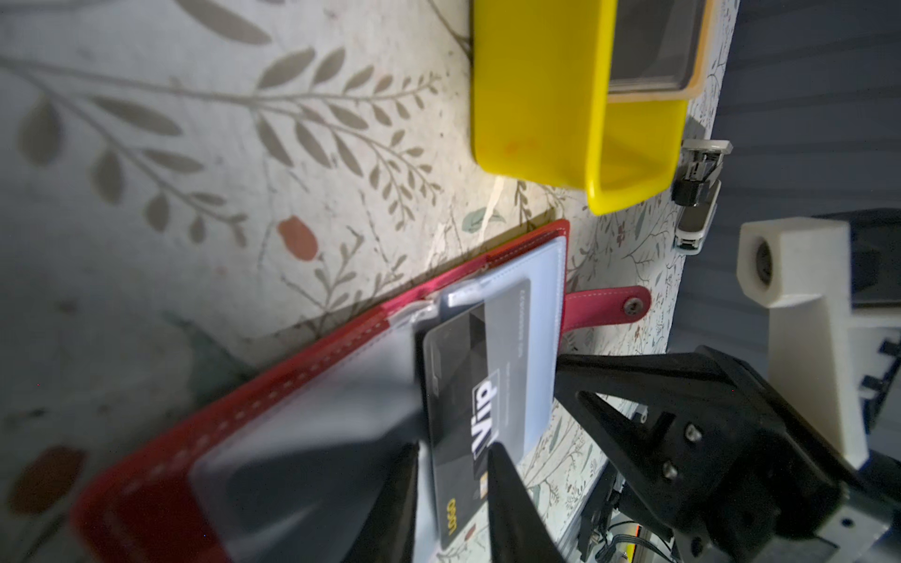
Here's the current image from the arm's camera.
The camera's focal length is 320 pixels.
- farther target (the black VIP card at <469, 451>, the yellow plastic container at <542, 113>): black VIP card
